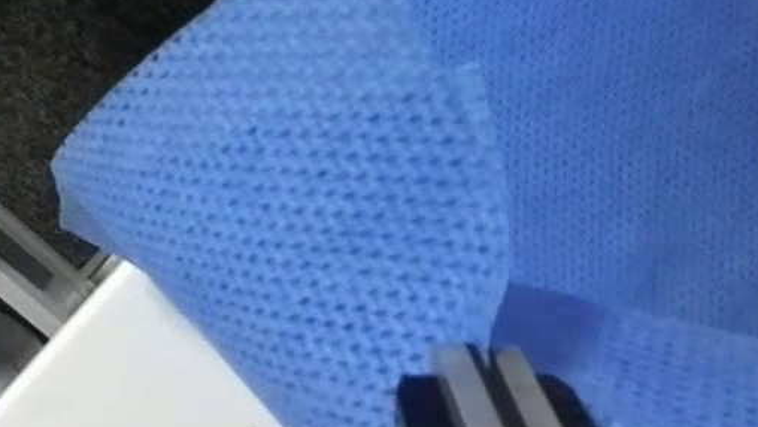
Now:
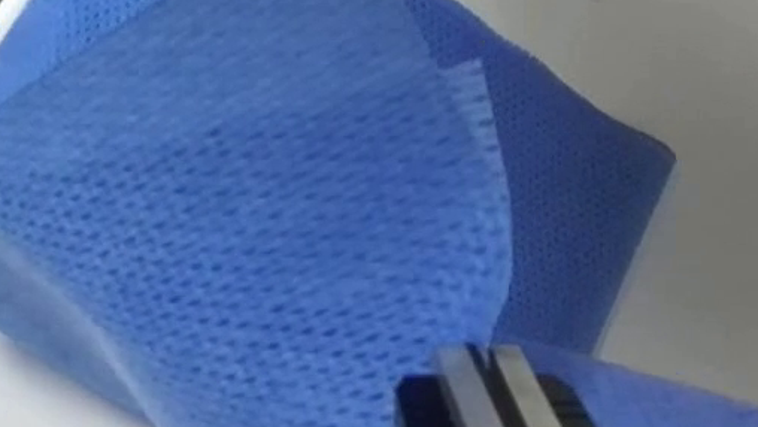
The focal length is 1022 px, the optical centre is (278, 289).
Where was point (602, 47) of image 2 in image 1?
out of view
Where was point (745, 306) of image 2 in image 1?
out of view
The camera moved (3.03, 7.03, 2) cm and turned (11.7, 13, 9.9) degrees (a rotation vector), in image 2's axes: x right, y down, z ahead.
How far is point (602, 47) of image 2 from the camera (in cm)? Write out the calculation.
In image 1: out of view, so can't triangulate
Estimated depth: about 40.7 cm
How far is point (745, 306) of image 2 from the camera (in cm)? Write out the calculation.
In image 1: out of view, so can't triangulate
Estimated depth: about 42.2 cm
